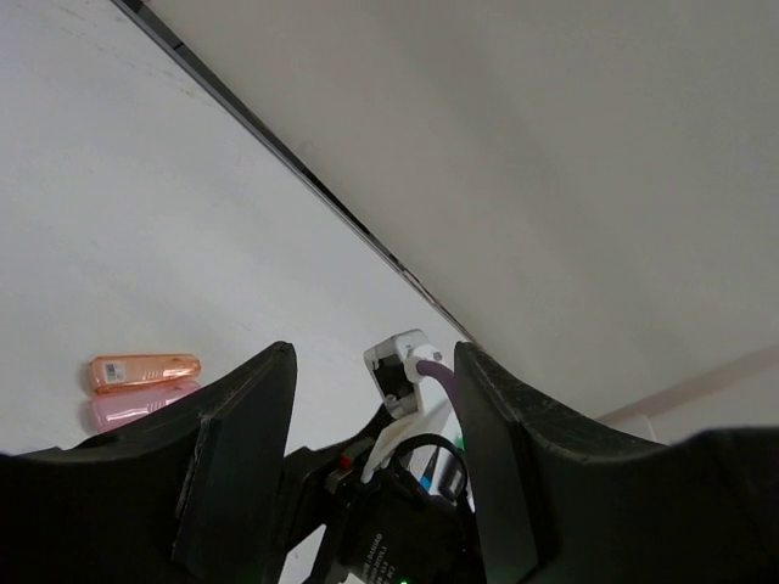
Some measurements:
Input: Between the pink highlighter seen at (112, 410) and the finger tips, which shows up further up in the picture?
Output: the finger tips
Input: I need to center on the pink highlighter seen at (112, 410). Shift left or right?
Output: left
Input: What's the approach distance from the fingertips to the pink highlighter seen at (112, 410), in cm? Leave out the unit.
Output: 6.6
